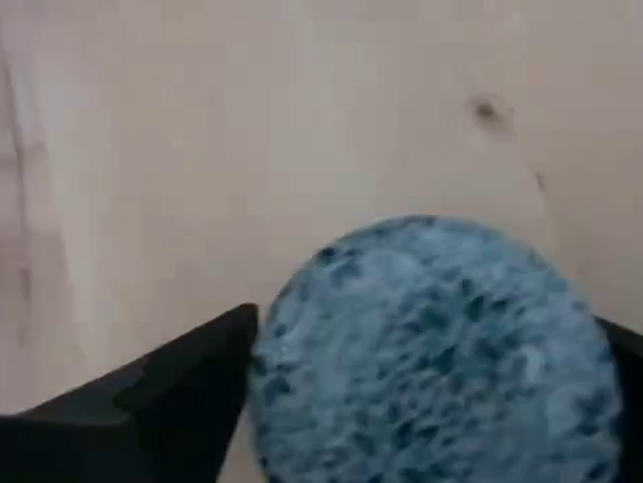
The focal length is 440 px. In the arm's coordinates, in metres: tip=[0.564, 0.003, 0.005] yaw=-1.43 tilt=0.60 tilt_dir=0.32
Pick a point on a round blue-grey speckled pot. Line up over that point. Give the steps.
Round blue-grey speckled pot: pixel (436, 350)
Spot straight below the gripper: (399, 318)
Offset right in the image ≈ 0.006 m
Offset up in the image ≈ -0.007 m
Image right, in the arm's axes = (cos(yaw), sin(yaw)) = (cos(-1.43), sin(-1.43)) = (0.140, -0.990)
Image up, in the arm's axes = (-sin(yaw), cos(yaw)) = (0.990, 0.140)
Move = offset right × image right + offset up × image up = 0.006 × (0.140, -0.990) + (-0.007) × (0.990, 0.140) = (-0.006, -0.007) m
Target = tip + move = (0.564, 0.003) + (-0.006, -0.007) = (0.558, -0.004) m
Distance to move = √((-0.006)² + (-0.007)²) = 0.009 m
Already lined up (within 0.02 m)? 0.009 < 0.02, so yes
